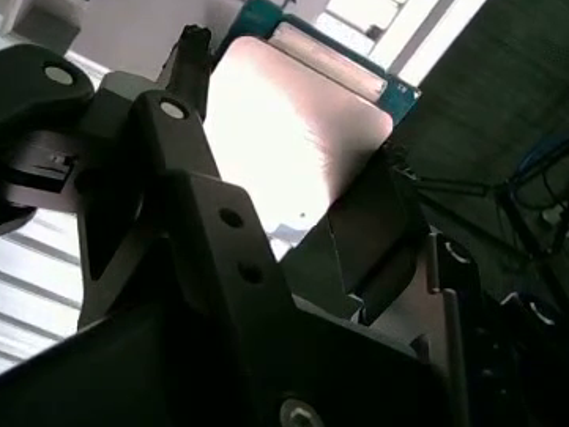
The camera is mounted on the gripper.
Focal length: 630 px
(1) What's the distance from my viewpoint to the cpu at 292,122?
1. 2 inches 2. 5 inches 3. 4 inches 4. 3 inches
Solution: 2.
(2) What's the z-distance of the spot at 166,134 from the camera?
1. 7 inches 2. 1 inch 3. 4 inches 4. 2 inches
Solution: 3.
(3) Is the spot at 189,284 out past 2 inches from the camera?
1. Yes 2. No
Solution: 1.
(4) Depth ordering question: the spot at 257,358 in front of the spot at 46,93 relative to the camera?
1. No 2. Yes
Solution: 2.
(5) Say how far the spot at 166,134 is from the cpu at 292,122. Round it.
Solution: 2 inches
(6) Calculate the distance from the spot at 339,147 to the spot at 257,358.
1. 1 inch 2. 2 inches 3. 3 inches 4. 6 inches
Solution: 3.
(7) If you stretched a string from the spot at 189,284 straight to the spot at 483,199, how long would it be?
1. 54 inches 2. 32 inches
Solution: 1.
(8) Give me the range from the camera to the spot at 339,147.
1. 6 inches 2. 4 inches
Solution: 1.
